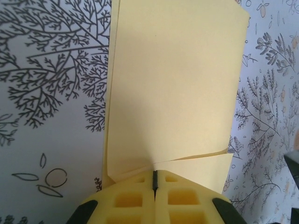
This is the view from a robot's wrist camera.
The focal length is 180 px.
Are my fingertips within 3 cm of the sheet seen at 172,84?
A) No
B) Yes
A) No

